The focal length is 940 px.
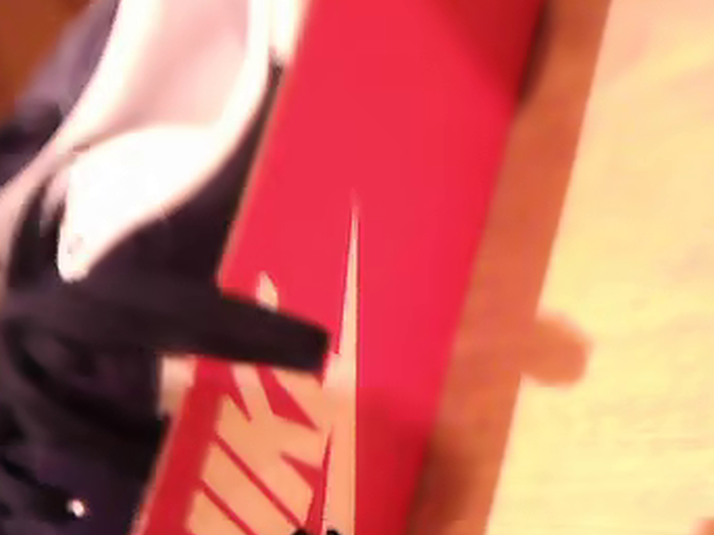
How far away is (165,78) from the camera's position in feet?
0.754

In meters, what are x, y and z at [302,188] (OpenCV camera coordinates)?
(-0.011, -0.016, 0.198)

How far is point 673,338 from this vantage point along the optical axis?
0.212 metres

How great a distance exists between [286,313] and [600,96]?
0.117m

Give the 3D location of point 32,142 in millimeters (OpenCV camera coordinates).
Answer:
(-92, -35, 267)

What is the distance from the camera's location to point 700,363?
206 mm

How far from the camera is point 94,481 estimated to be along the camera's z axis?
183 millimetres

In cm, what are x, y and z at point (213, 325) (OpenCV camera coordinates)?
(-2.7, 1.1, 17.4)

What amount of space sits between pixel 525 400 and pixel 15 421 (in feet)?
0.382

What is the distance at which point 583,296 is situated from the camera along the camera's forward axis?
23.0 centimetres

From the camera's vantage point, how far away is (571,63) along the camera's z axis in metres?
0.265

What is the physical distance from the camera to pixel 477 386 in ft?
0.774

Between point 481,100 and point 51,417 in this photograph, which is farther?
point 481,100

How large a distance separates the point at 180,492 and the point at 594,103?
151mm

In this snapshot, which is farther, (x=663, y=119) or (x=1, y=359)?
(x=663, y=119)

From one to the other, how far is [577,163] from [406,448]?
8.5 cm

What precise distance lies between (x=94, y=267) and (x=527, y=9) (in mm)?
149

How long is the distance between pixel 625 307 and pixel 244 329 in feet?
0.311

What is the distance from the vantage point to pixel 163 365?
0.183m

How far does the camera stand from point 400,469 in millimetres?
228
